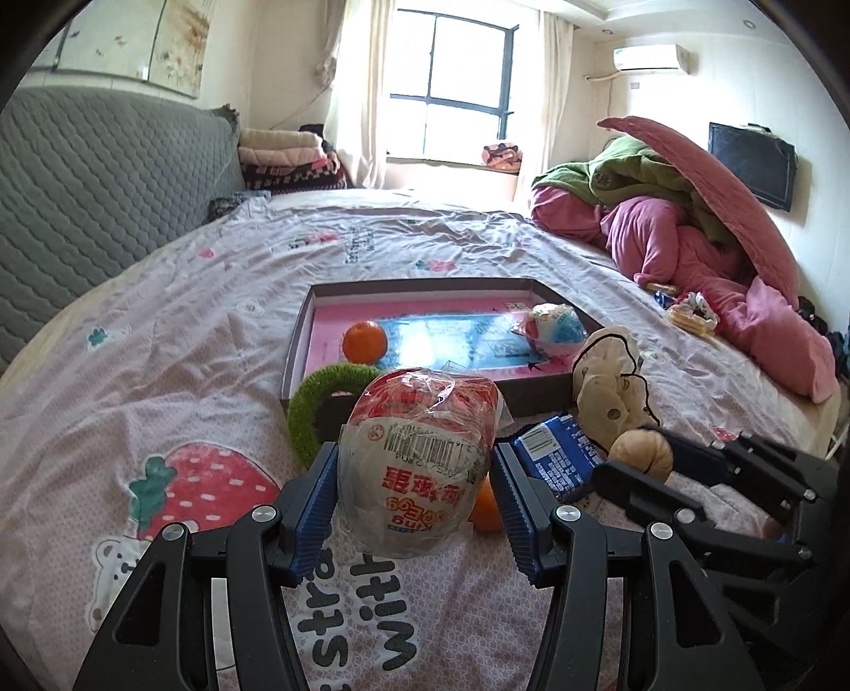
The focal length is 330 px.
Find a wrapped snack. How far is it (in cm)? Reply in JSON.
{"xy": [554, 324], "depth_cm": 27.9}
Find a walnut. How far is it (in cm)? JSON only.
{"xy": [639, 451], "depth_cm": 11.4}
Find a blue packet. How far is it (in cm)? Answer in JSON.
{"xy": [553, 451], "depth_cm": 18.9}
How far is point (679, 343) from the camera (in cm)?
37.4
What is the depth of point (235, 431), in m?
0.204
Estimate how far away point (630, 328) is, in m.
0.415
